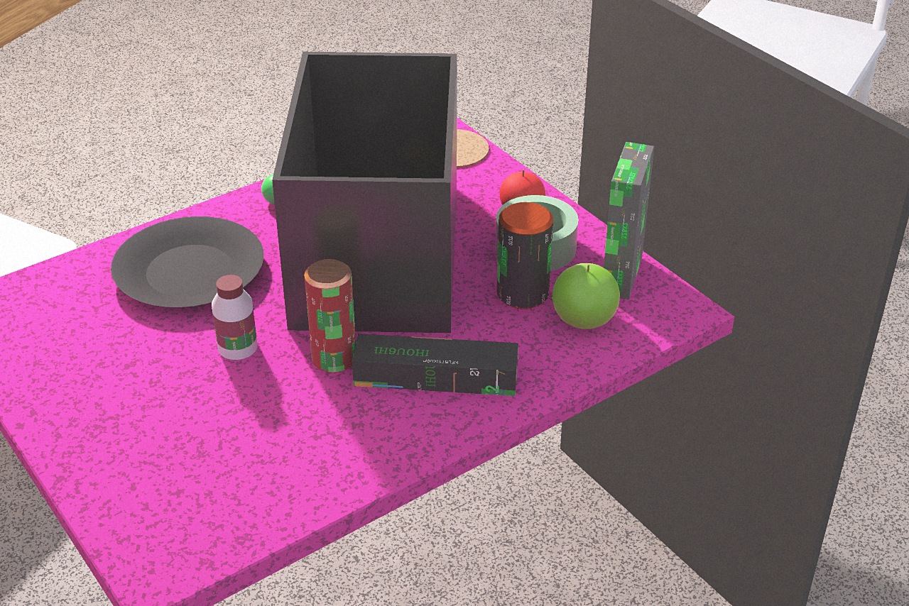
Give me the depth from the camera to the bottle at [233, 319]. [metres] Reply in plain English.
It's 1.5 metres away.
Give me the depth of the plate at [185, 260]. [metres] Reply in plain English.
It's 1.7 metres away.
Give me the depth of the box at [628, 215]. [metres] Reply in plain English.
It's 1.6 metres away.
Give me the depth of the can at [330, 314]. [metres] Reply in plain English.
It's 1.5 metres away.
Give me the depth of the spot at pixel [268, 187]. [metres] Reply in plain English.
It's 1.8 metres away.
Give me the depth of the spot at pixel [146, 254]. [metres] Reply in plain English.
It's 1.7 metres away.
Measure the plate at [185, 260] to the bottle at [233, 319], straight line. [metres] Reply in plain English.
Approximately 0.2 metres.
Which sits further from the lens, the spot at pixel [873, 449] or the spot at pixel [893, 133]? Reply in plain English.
The spot at pixel [873, 449] sits farther back.
